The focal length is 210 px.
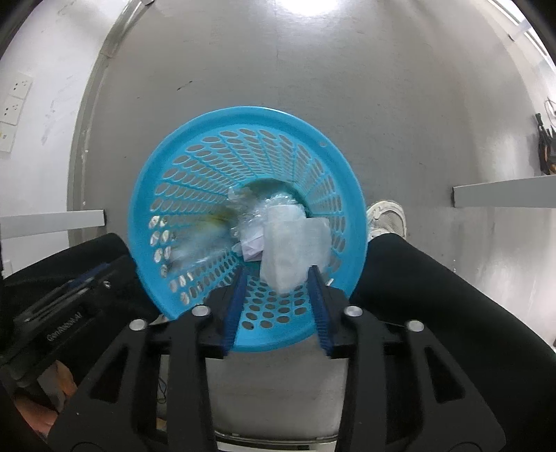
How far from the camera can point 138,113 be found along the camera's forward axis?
0.479m

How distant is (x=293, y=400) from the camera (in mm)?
472

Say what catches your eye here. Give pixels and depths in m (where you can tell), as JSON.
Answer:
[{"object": "white tissue", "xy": [292, 243]}, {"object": "blue perforated waste basket", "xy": [243, 116], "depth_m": 0.201}, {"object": "shiny snack wrapper", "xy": [198, 243], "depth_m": 0.342}]

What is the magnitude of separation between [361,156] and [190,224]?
1.202 feet

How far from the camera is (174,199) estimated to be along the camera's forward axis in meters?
0.276

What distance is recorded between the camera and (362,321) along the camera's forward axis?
0.071m

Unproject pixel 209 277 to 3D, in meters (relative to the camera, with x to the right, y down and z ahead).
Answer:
(-0.107, 0.087, 0.321)

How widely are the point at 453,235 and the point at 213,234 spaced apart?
1.831 ft

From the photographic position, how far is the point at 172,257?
27.3cm

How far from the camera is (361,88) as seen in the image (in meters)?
0.406

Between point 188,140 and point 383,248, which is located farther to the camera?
point 383,248

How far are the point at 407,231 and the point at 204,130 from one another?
1.449ft

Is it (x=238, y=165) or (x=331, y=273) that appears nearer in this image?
(x=331, y=273)

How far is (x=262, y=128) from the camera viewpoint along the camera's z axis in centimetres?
21.5

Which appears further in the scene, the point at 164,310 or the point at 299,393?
the point at 299,393

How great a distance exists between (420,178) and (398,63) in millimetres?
326

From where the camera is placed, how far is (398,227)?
38.2cm

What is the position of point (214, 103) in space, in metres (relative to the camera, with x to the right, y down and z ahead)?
(-0.151, -0.293, 0.451)
